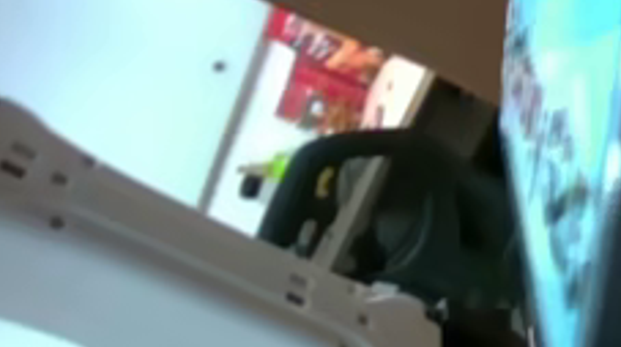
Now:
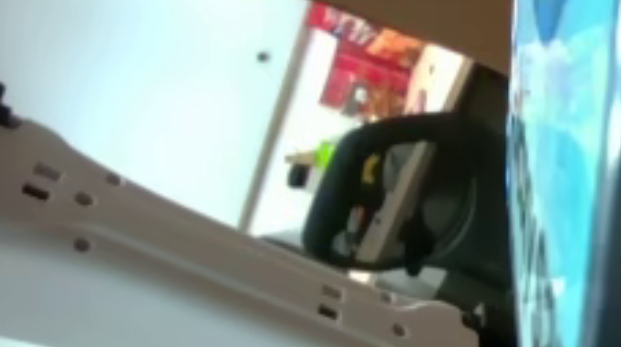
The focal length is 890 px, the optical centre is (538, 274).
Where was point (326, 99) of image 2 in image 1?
[282, 112]
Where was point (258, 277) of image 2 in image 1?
[229, 262]
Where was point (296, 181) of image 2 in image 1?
[249, 192]
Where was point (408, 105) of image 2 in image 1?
[365, 120]
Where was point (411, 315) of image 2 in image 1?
[376, 306]
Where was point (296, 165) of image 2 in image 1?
[249, 175]
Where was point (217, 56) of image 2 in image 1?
[172, 63]
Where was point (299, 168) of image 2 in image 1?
[252, 178]
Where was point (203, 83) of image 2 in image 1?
[157, 89]
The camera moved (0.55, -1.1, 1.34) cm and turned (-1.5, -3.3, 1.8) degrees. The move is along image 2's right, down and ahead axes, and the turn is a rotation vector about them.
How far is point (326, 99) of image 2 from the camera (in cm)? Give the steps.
Match in image 1: (282, 112)
Lens distortion: small
With the camera's turn undone = (282, 112) rotated by (1.5, 3.3, -1.8) degrees = (330, 98)
Shift in x = 330 - 326 = 4 px, too small to triangulate
Estimated depth ≈ 218.4 cm
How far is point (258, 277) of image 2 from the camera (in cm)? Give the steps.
Match in image 1: (229, 262)
Lens distortion: small
With the camera's turn undone = (229, 262) rotated by (1.5, 3.3, -1.8) degrees = (285, 248)
Shift in y = 248 - 277 = -29 px
Pixels from centre = 248 - 274 = -26 px
Depth = (focal length * move down - pixels from centre * move ahead) / shift = (890 * (-1.1) - (-26) * 1.34) / (-29) = (-979 - (-34.84)) / (-29) = -944.16 / (-29) = 32.6 cm
